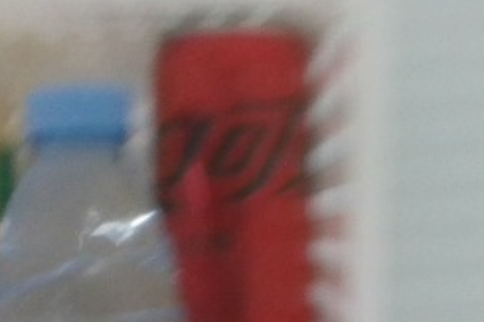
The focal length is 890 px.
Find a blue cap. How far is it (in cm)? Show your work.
Location: (76, 113)
Endpoints: (26, 114), (127, 114)
Apparent span = 127 − 26 = 101 px
Actual span ≈ 2.8 cm
Distance = focal length × actual span ÷ apparent span = 890 × 2.8 ÷ 101 = 24.7 cm
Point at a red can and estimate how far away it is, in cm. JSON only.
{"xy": [230, 74], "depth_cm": 30.2}
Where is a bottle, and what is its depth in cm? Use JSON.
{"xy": [80, 305], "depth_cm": 23.7}
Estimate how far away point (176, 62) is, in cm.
30.4
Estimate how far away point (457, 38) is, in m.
0.374
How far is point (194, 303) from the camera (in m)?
0.298
